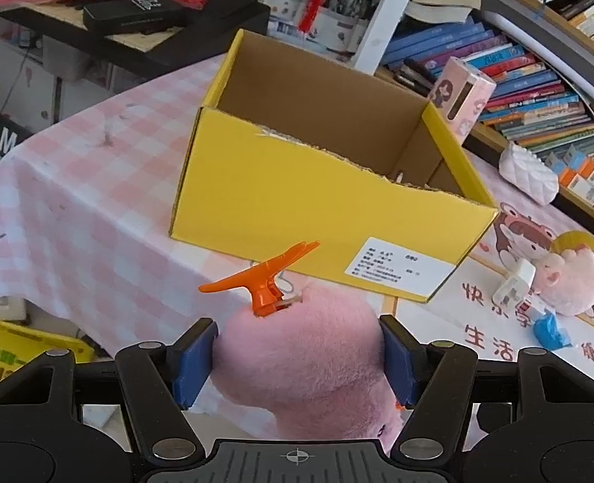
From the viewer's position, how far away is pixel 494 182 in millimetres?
687

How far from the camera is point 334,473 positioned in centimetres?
5.6

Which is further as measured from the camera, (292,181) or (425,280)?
(425,280)

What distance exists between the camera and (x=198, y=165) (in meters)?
0.274

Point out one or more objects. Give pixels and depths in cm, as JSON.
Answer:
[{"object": "fluffy pink plush chick", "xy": [304, 359], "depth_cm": 12.2}]

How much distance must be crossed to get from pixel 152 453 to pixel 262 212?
248 millimetres

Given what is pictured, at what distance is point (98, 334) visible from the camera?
1.389ft

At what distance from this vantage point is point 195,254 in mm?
318

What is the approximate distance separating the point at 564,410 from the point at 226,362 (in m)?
0.097

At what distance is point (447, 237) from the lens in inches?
12.62

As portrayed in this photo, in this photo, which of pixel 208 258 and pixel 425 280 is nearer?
pixel 208 258

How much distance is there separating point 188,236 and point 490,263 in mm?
360

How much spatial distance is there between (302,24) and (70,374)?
783mm

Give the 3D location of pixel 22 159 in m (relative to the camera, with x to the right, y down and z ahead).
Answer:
(-0.246, -0.071, 0.315)

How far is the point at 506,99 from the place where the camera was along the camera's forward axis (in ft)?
2.479

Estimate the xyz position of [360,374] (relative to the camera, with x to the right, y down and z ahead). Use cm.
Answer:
(1.9, 4.1, 12.5)

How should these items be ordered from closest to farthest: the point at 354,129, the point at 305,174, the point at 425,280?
the point at 305,174 → the point at 425,280 → the point at 354,129

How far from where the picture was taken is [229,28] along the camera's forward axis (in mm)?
656
